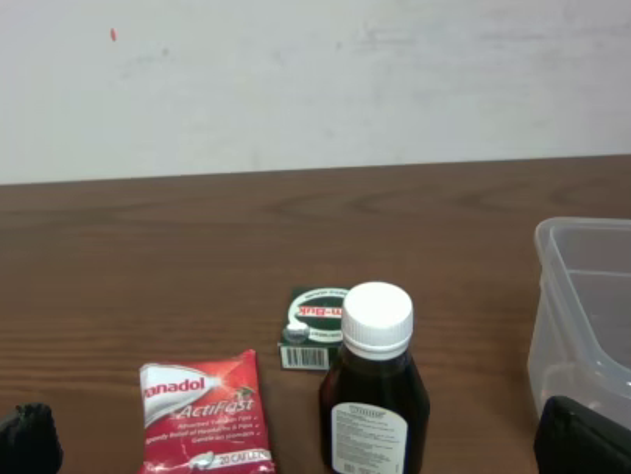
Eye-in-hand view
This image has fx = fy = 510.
> Need depth of pixel [519, 209] from the camera.
A. 0.243 m
B. 0.515 m
B
> How far is pixel [270, 265] from where the picture was taken?
A. 0.053 m
B. 0.108 m
C. 0.218 m
D. 0.442 m
D
> Looking at this photo, what's the depth of pixel [335, 451]?
A. 0.369 m
B. 0.543 m
C. 0.251 m
D. 0.171 m
C
> Camera-to-pixel [343, 61] range?
A. 1.915 m
B. 0.842 m
C. 0.559 m
D. 1.270 m
C
> If you measured straight from pixel [519, 209] to pixel [335, 451] with a ruler, what would you get?
A. 0.243 m
B. 0.168 m
C. 0.353 m
D. 0.512 m
C
> From where this photo was taken, how far away is pixel [331, 307]?
A. 0.345 m
B. 0.157 m
A
> Estimate how far from the lens pixel [187, 11] is.
A. 0.527 m
B. 0.274 m
A
